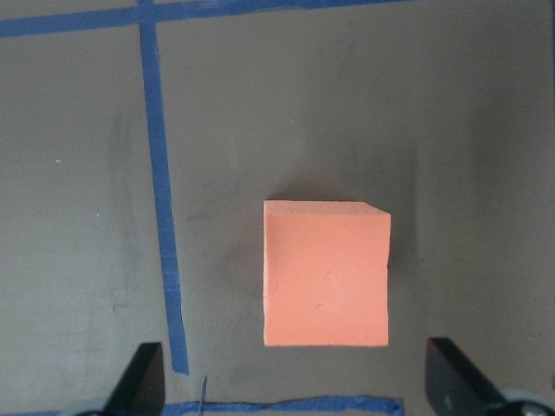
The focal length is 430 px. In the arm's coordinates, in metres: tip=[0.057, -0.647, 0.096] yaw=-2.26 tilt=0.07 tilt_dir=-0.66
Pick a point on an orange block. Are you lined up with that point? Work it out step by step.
Orange block: pixel (325, 295)
Going straight down, the gripper lands at: (286, 316)
Gap right in the image ≈ 0.018 m
Gap up in the image ≈ 0.010 m
Image right, in the arm's axes = (cos(yaw), sin(yaw)) = (cos(-2.26), sin(-2.26)) = (-0.636, -0.772)
Image up, in the arm's axes = (-sin(yaw), cos(yaw)) = (0.772, -0.636)
Move = gap right × image right + gap up × image up = 0.018 × (-0.636, -0.772) + 0.010 × (0.772, -0.636) = (-0.004, -0.020) m
Target = tip + move = (0.057, -0.647) + (-0.004, -0.020) = (0.053, -0.667) m
Length of the move = √((-0.004)² + (-0.020)²) = 0.02040 m
Lined up (within 0.02 m)? 0.02040 ≥ 0.02, so no
